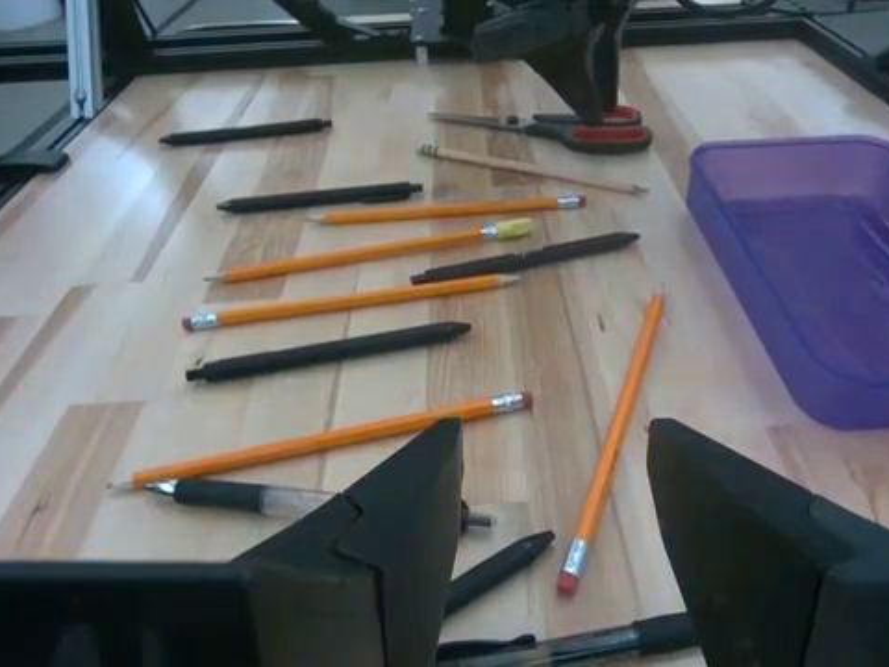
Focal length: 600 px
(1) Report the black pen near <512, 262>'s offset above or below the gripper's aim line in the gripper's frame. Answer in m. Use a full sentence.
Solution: The TCP, moving up or down in the end effector's frame to center on the black pen near <512, 262>, needs to go 0.03 metres down.
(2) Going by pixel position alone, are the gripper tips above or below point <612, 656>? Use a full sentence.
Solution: The gripper tips appear above point <612, 656> in the image.
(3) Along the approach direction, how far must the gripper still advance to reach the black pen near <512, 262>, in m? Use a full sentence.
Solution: Projected onto the approach axis, the distance from the fingertips to the black pen near <512, 262> comes to 0.26 metres.
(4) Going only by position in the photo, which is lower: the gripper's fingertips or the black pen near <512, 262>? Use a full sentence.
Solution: In the photo, the gripper's fingertips appear lower than the black pen near <512, 262>.
